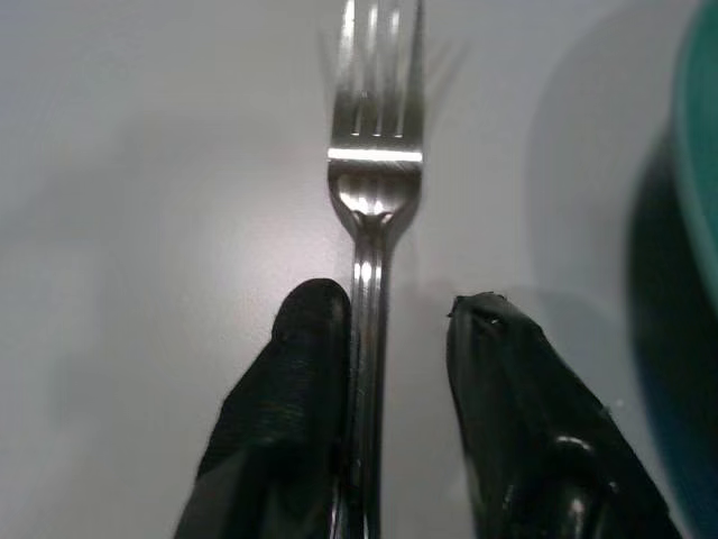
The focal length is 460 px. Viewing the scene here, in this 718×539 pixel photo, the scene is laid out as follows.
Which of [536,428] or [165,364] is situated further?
[165,364]

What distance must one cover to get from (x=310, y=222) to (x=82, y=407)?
6.6 centimetres

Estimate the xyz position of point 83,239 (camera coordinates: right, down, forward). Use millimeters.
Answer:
(-72, -8, 116)

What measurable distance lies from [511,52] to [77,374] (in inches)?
5.62

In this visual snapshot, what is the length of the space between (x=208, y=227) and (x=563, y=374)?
88mm

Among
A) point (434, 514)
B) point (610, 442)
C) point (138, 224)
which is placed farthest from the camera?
point (138, 224)

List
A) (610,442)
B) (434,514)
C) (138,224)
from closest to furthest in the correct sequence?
(610,442)
(434,514)
(138,224)

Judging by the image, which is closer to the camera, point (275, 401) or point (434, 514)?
point (275, 401)

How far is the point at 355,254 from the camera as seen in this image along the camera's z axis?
0.347ft

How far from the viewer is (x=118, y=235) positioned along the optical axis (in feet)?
0.380

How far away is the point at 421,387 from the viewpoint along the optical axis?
3.85 inches

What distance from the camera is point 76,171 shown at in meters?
0.124

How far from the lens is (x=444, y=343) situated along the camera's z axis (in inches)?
3.99

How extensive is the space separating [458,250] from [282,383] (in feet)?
0.200

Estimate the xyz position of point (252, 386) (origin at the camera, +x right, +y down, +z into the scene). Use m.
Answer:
(-0.016, 0.017, 0.067)

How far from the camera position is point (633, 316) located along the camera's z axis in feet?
0.332

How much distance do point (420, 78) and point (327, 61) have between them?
0.100 ft

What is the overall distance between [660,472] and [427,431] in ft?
0.151

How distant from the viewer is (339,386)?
0.075 metres

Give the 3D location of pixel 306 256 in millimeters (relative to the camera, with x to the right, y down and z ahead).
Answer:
(-14, -3, 112)

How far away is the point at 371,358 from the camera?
0.095 meters

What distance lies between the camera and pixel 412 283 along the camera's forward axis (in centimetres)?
10.6

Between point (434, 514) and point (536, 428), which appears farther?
point (434, 514)
